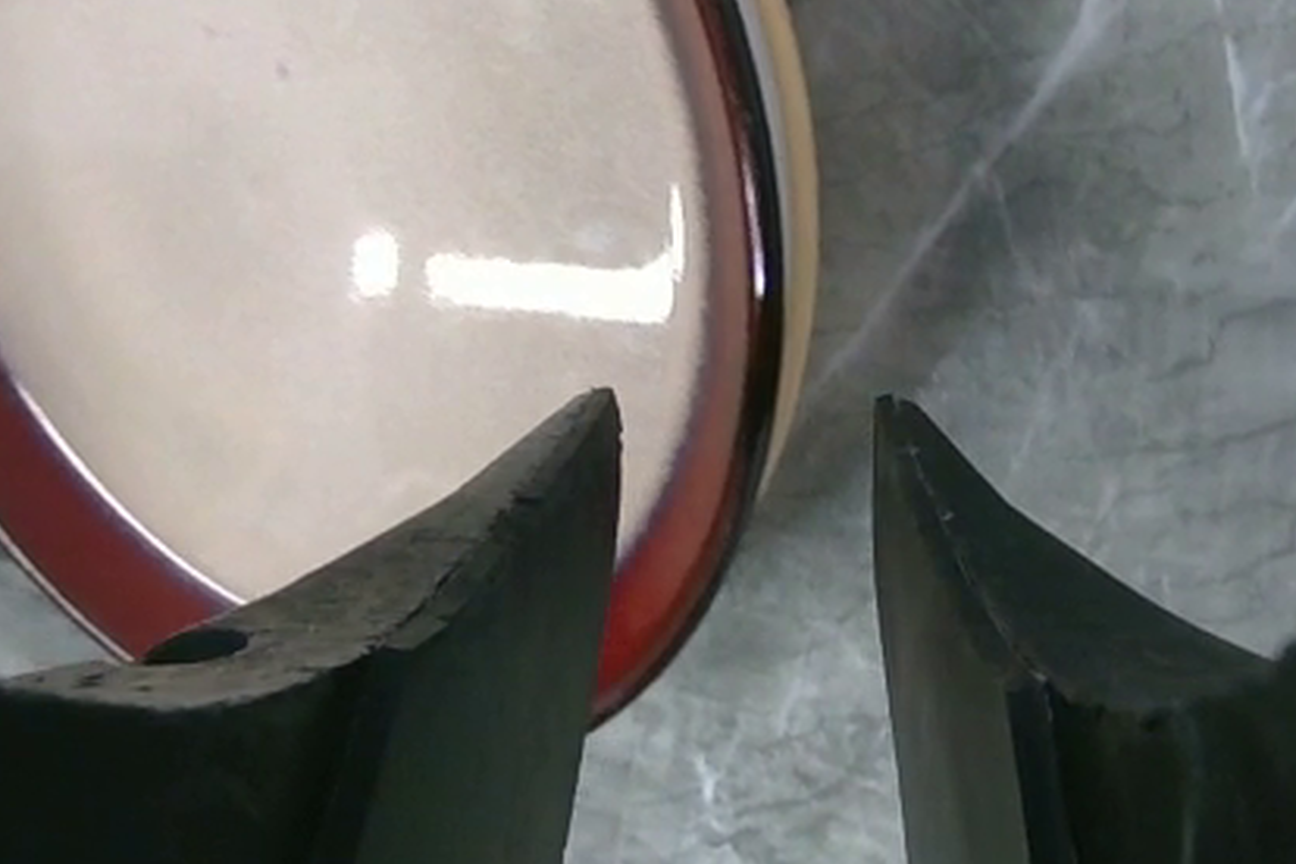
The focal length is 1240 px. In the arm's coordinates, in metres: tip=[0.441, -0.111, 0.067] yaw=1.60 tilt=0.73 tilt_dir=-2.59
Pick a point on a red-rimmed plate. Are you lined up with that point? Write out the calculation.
Red-rimmed plate: at (292, 79)
Where the gripper would land if lowered vertically: (788, 390)
Error right in the image ≈ -0.102 m
Error up in the image ≈ 0.035 m
Image right, in the arm's axes = (cos(yaw), sin(yaw)) = (cos(1.60), sin(1.60)) = (-0.029, 1.000)
Image up, in the arm's axes = (-sin(yaw), cos(yaw)) = (-1.000, -0.029)
Move = error right × image right + error up × image up = -0.102 × (-0.029, 1.000) + 0.035 × (-1.000, -0.029) = (-0.032, -0.103) m
Goal = tip + move = (0.441, -0.111) + (-0.032, -0.103) = (0.409, -0.214) m
Length of the move = √((-0.032)² + (-0.103)²) = 0.108 m
Lined up (within 0.02 m)? 0.108 ≥ 0.02, so no
